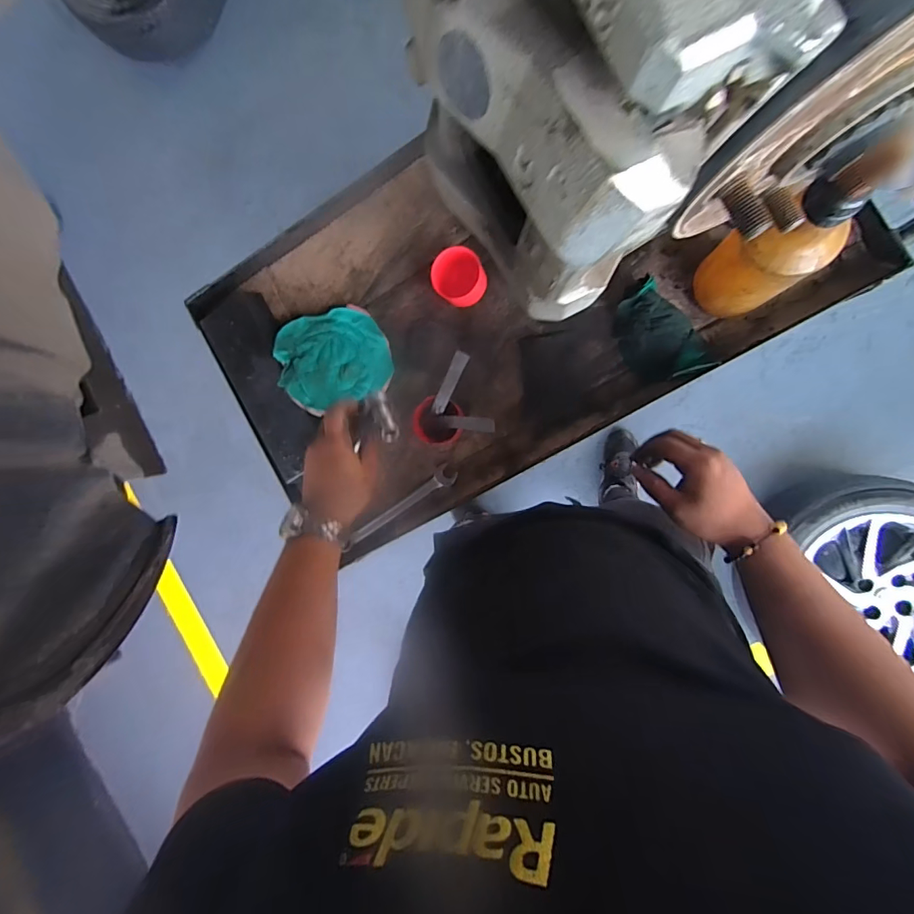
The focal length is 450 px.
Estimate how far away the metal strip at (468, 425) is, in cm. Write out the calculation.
Opposite edges: (442, 421), (495, 426)
Real size ≈ 6.8 cm
Size in pixels = √((495 − 442)² + (426 − 421)²) = 53 px
Depth = focal length × real size / size in pixels = 450 × 6.8 / 53 = 57.7 cm
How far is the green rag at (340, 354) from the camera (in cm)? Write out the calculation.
Opposite edges: (278, 383), (388, 342)
Real size ≈ 16.8 cm
Size in pixels = √((388 − 278)² + (383 − 342)²) = 117 px
Depth = focal length × real size / size in pixels = 450 × 16.8 / 117 = 64.6 cm
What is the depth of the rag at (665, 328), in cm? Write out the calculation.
Opposite edges: (626, 294), (688, 380)
Real size ≈ 13.4 cm
Size in pixels = √((688 − 626)² + (380 − 294)²) = 106 px
Depth = focal length × real size / size in pixels = 450 × 13.4 / 106 = 56.9 cm
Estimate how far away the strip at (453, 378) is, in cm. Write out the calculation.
Opposite edges: (464, 352), (435, 413)
Real size ≈ 8.9 cm
Size in pixels = √((464 − 435)² + (413 − 352)²) = 68 px
Depth = focal length × real size / size in pixels = 450 × 8.9 / 68 = 58.9 cm
